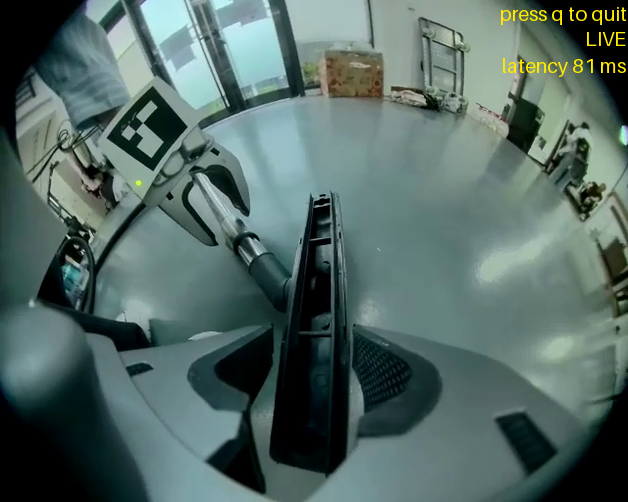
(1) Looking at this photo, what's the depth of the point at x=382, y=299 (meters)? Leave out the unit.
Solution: 0.167
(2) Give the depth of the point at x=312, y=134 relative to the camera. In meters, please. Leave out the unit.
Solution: 0.470
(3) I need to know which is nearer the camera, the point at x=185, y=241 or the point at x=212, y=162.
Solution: point at x=212, y=162
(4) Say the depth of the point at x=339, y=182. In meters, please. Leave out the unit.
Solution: 0.290
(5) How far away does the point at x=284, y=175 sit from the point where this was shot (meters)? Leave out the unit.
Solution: 0.333
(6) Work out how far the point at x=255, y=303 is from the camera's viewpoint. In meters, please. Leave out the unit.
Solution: 0.189
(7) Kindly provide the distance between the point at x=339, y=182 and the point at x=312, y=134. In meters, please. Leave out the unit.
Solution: 0.350
